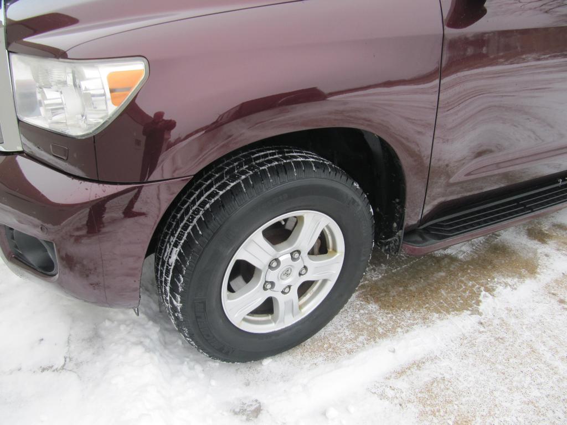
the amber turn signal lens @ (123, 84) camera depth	1.90 metres
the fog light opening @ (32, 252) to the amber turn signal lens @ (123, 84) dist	0.80 metres
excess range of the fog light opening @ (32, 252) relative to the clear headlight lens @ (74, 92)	0.38 metres
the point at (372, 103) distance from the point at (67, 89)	1.03 metres
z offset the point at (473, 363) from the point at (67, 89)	0.68 metres
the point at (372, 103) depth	2.23 metres
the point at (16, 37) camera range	2.00 metres
